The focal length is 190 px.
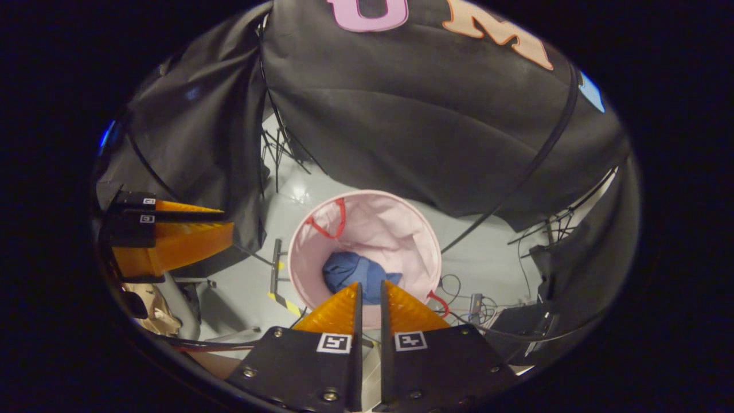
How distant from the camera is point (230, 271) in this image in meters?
0.83

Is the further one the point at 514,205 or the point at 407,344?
the point at 514,205

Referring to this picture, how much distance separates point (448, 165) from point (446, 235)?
1.391 feet

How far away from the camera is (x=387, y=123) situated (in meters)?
0.62

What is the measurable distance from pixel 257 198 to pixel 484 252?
133.7 cm

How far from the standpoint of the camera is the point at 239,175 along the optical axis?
0.73 metres

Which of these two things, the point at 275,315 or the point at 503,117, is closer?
the point at 503,117

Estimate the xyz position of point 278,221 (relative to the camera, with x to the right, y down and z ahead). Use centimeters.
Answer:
(-51.2, 6.4, 94.8)

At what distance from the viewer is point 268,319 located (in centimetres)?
70.2

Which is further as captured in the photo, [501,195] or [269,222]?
[269,222]

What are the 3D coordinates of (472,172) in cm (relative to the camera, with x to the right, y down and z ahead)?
(43.0, -18.2, 65.4)

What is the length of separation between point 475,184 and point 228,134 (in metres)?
1.11

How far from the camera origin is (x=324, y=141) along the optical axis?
813mm

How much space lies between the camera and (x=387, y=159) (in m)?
0.78

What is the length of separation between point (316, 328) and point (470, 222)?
1035 mm

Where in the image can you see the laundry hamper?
(390, 224)

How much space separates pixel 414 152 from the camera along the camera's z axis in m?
0.69

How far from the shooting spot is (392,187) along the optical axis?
0.93 metres
